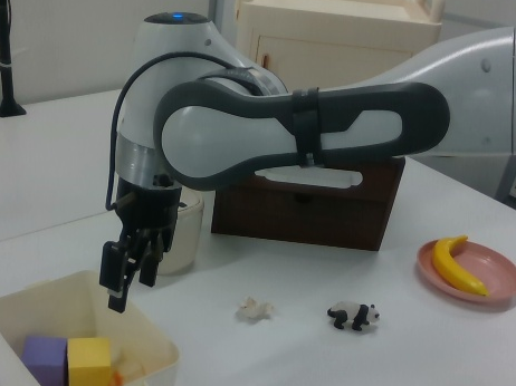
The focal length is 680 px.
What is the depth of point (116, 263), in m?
0.77
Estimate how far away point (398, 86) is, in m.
0.56
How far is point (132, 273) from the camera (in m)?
0.81
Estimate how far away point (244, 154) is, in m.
0.60
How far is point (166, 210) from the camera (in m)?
0.78
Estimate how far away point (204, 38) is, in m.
0.68
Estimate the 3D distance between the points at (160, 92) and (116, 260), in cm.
19.7
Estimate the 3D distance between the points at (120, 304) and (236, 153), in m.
0.30
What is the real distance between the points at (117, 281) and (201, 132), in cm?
25.4
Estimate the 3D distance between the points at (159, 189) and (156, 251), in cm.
10.4
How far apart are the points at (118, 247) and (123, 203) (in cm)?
5.0
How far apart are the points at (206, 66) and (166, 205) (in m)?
0.17
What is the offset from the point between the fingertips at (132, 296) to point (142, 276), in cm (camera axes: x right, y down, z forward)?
1.1, -2.5, 2.5
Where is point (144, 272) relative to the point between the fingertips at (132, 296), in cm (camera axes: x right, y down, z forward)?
1.4, -2.9, 2.1
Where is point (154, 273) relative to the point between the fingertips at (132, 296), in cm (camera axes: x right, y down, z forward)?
2.8, -2.8, 1.4
